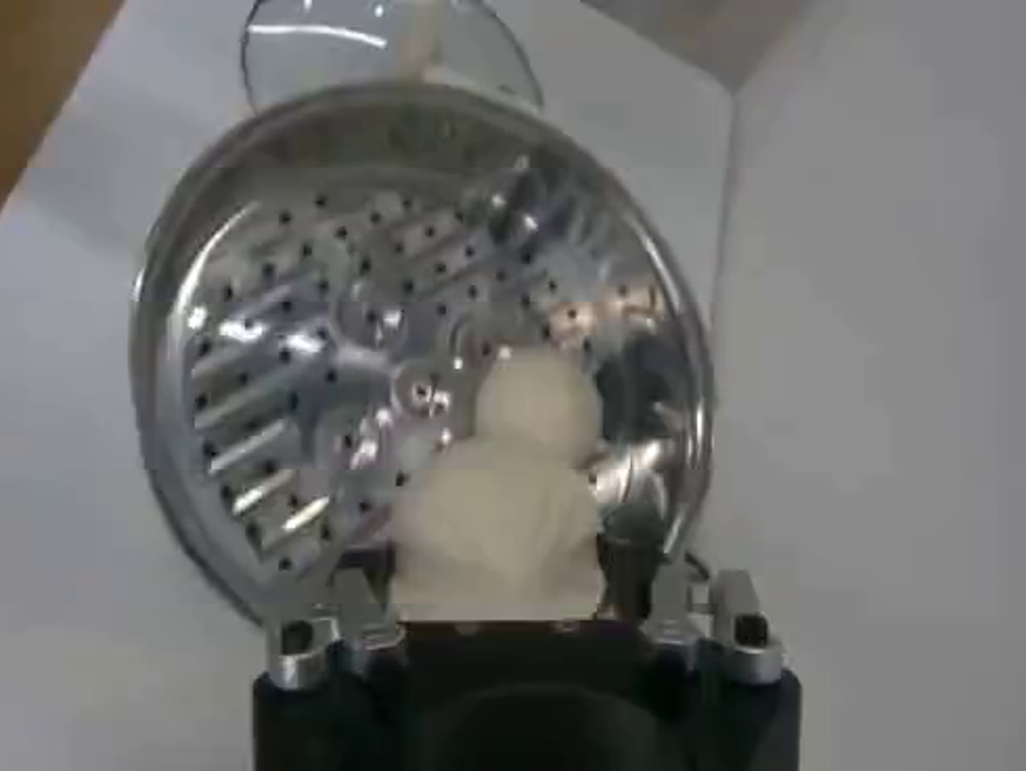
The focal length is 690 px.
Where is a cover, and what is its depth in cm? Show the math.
Location: (390, 38)
Opposite edges: (241, 55), (522, 51)
Size in the image = √((522 − 241)² + (55 − 51)²) = 281 px
Actual size ≈ 27.2 cm
Depth = focal length × actual size / size in the image = 690 × 27.2 / 281 = 66.8 cm
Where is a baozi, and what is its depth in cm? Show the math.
Location: (497, 529)
Opposite edges: (392, 529), (597, 529)
Size in the image = 597 − 392 = 205 px
Actual size ≈ 6.2 cm
Depth = focal length × actual size / size in the image = 690 × 6.2 / 205 = 20.9 cm
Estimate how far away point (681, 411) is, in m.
0.370
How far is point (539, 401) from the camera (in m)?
0.370
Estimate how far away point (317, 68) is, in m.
0.595
